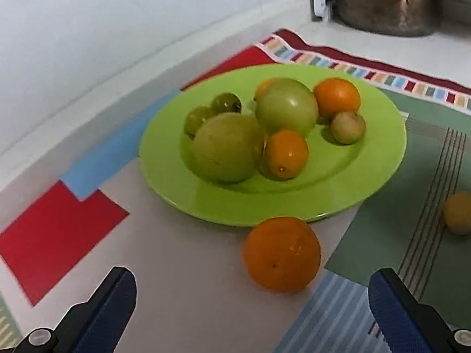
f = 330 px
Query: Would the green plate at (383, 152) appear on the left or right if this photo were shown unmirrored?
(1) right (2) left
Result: (1)
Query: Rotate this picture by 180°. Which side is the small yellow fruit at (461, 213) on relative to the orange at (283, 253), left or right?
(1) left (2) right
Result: (1)
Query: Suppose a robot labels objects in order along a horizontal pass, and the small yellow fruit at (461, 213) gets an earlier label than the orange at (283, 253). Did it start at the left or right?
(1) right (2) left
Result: (1)
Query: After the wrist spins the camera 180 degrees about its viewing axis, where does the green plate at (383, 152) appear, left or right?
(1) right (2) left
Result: (2)
